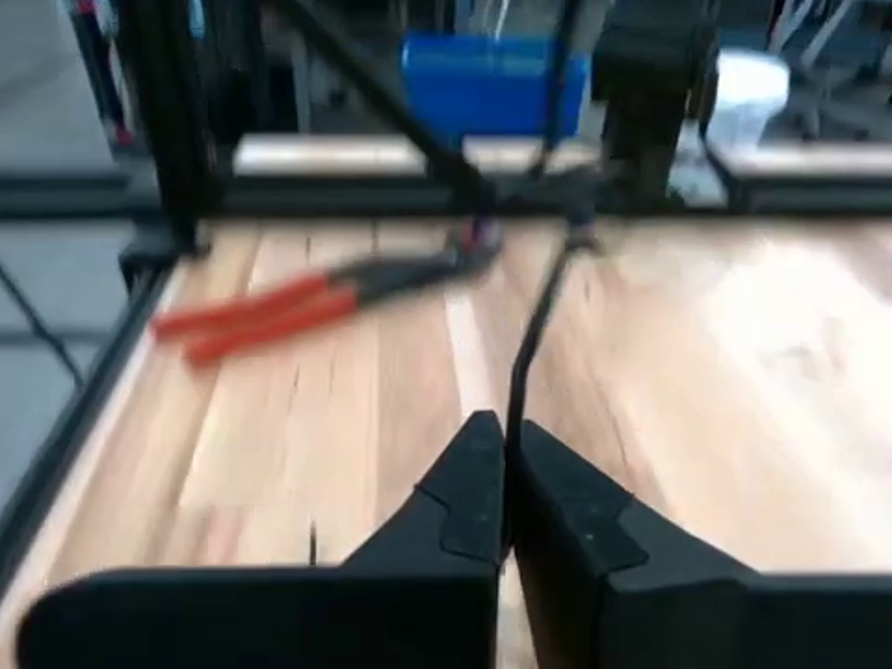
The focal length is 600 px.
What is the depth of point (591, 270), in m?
0.435
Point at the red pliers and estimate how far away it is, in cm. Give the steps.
Pixel: (320, 298)
Endpoints: (194, 336), (497, 253)
Size in the image = √((497 − 194)² + (336 − 253)²) = 314 px
Actual size ≈ 21.2 cm
Distance = focal length × actual size ÷ size in the image = 600 × 21.2 ÷ 314 = 40.5 cm
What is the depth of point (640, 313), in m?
0.393
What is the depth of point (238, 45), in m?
2.141
